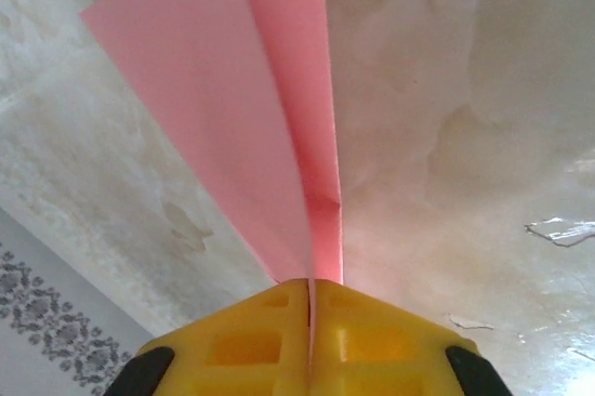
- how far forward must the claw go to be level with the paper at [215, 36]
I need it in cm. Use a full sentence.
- The forward offset of the paper at [215, 36] from the gripper's fingertips along the tool axis is 2 cm.
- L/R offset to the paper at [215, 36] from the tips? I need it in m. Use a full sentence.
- Seen from the wrist camera, the paper at [215, 36] is offset from the fingertips by 0.02 m to the left.
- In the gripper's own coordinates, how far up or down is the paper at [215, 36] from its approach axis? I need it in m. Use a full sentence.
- The up/down move of the end effector in its own frame that lines it up with the paper at [215, 36] is 0.05 m up.
